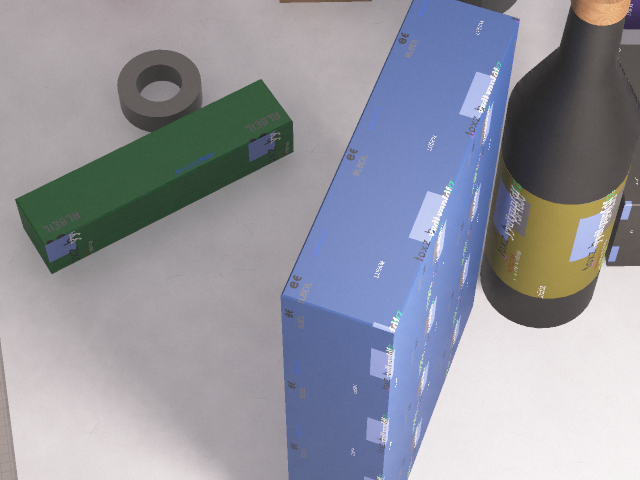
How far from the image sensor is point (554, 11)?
1202 mm

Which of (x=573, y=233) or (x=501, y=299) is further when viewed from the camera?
(x=501, y=299)

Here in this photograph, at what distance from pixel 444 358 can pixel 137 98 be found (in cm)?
30.0

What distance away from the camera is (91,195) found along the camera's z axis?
3.527 feet

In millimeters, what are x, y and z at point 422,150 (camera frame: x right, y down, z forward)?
(49, -42, 778)

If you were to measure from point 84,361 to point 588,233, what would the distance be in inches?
13.04

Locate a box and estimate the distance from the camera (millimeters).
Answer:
(155, 175), 1083 millimeters

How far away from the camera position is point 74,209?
1.070 meters

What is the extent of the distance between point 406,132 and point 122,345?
1.135 feet

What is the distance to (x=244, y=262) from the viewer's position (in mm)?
1093

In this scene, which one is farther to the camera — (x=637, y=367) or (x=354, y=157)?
(x=637, y=367)

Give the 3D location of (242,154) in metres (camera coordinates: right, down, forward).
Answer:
(-0.052, -0.057, 1.103)

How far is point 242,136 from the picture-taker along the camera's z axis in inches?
43.28

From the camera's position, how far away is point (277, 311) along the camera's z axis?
107.3cm

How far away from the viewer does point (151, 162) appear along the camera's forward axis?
1.089m

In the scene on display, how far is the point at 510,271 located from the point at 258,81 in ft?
0.749

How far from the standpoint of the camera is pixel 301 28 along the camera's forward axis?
1194 mm

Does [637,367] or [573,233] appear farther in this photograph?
[637,367]
